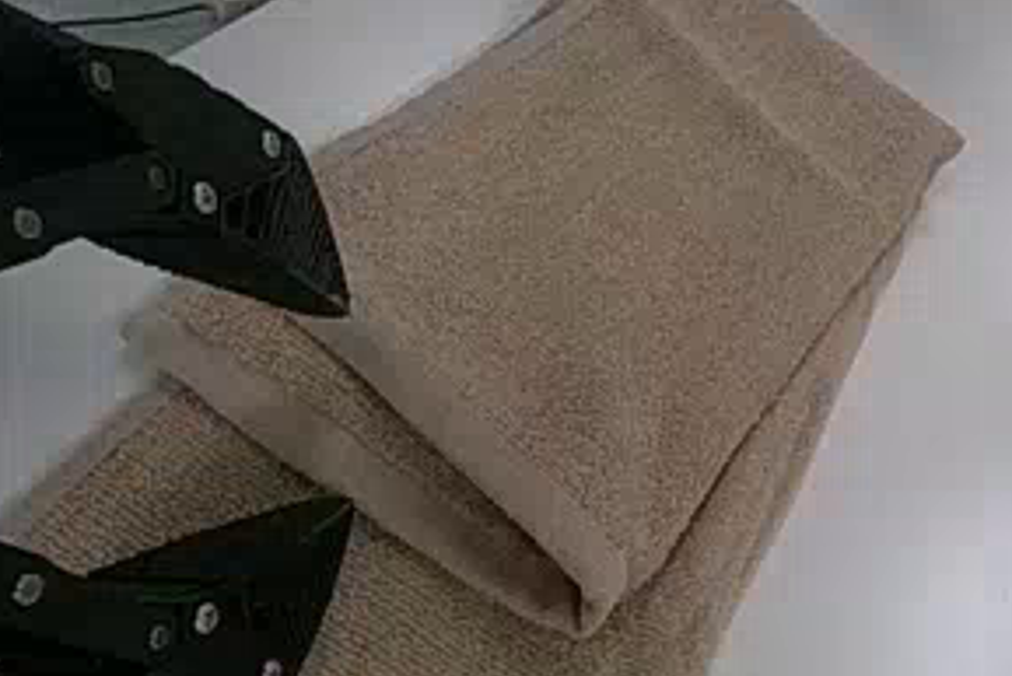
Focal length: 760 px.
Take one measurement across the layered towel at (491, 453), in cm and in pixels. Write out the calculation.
Real size ≈ 18.9 cm
Opposite edges: (158, 301), (751, 572)
Size in the image = sqrt((751 - 158)^2 + (572 - 301)^2) = 652 px
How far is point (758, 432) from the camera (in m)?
0.257
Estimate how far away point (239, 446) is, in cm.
20.0
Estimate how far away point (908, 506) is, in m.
0.283
